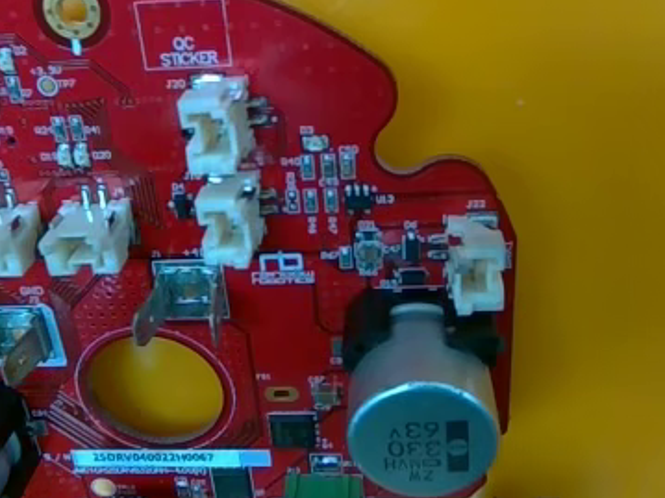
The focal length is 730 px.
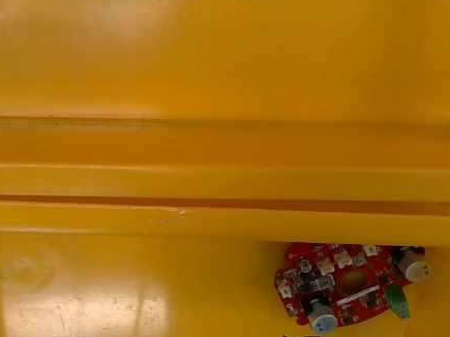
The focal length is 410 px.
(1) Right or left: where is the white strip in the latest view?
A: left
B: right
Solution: B
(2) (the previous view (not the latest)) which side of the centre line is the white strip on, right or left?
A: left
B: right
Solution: A
